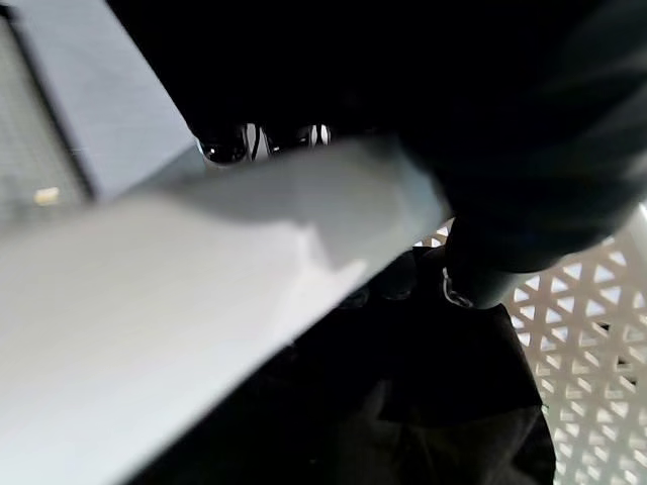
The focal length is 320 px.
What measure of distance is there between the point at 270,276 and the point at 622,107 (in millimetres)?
74

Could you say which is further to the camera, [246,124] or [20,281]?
[246,124]

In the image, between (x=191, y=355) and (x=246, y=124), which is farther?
(x=246, y=124)

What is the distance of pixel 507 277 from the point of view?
10.3 centimetres

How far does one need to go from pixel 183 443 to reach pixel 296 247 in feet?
0.196

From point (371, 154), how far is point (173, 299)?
0.194ft

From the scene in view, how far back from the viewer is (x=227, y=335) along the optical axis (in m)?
0.070

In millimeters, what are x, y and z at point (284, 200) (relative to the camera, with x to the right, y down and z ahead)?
(-11, -15, 75)

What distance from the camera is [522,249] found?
87mm

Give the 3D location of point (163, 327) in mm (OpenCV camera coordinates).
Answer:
(-33, 13, 62)

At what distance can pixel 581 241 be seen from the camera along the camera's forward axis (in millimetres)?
81

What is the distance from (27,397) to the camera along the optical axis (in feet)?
0.168

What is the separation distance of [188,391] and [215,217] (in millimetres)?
37

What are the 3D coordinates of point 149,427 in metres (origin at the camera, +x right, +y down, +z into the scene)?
(-0.036, 0.033, 0.062)

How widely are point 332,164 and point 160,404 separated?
66 mm

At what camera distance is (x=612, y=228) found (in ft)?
0.250

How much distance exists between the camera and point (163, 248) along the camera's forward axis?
0.204 ft

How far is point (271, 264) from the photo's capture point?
75 millimetres

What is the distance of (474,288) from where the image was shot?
0.323ft
